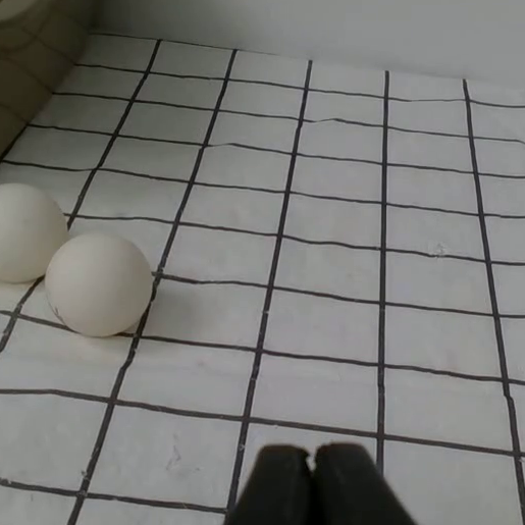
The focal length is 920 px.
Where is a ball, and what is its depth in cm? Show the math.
Position in the image: (98, 281)
Opposite edges: (51, 261), (145, 308)
Size in pixels = √((145 − 51)² + (308 − 261)²) = 105 px
Physical size ≈ 3.9 cm
Depth = focal length × physical size / size in pixels = 920 × 3.9 / 105 = 34.2 cm
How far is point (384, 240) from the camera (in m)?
0.428
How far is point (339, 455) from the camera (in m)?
0.111
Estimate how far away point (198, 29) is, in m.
0.588
